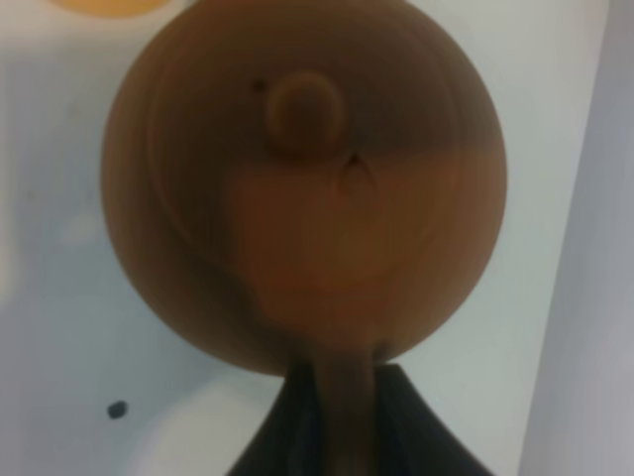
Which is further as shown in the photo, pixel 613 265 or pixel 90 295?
pixel 613 265

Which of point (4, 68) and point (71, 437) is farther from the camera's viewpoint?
point (71, 437)

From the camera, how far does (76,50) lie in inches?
7.02

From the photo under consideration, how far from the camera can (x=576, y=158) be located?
414mm

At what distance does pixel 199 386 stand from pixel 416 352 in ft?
0.477

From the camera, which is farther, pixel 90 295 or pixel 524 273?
pixel 524 273

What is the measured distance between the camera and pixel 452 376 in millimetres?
381

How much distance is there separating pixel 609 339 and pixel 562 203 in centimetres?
14.6

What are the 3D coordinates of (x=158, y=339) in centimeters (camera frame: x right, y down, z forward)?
(-6.0, 3.7, 22.4)

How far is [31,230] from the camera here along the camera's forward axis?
0.184 metres

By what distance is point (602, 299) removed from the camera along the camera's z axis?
1.608 ft

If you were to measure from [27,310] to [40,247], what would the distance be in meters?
0.021

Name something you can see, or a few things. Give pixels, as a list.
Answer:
- teapot (298, 189)

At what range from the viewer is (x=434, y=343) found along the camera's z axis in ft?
1.165

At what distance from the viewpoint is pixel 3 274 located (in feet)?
0.596

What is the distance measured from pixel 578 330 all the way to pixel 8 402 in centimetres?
43.0

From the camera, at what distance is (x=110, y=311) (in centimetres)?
20.9

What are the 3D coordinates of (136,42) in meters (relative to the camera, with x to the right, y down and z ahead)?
(-0.057, -0.061, 0.190)
